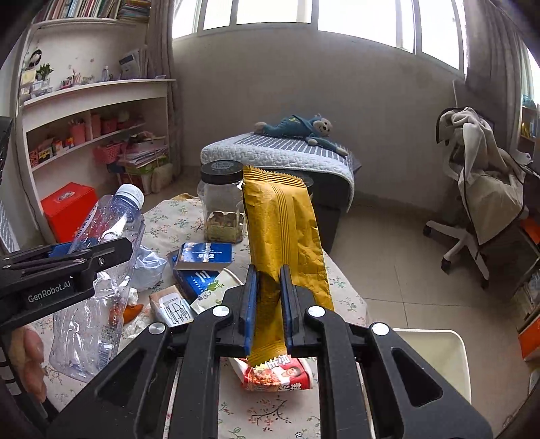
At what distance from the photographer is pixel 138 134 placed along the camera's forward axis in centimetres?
102.7

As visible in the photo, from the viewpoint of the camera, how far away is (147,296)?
1.021 ft

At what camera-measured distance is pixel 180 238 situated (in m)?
0.455

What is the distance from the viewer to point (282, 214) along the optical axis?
0.130 metres

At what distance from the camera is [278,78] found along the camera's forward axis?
1000 millimetres

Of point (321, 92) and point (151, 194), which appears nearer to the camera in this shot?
point (321, 92)

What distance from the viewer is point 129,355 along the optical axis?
4.6 centimetres

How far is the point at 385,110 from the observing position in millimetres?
939

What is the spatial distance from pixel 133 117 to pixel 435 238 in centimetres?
212.2

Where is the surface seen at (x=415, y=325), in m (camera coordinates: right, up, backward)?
(0.513, -0.368, -0.534)

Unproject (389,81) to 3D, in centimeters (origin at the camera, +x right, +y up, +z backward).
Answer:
(67.9, 78.8, -83.9)

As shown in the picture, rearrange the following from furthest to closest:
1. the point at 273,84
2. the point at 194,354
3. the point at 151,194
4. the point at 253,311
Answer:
the point at 151,194 → the point at 273,84 → the point at 253,311 → the point at 194,354

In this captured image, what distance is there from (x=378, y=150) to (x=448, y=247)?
2.422ft

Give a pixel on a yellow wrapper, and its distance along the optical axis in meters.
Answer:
[286, 242], 0.125 meters

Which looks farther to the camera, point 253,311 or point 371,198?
point 371,198

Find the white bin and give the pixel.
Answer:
[435,358]

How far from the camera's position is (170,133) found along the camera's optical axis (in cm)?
122.8

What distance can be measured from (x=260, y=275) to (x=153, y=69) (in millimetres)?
1524

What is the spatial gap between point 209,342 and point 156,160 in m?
1.370
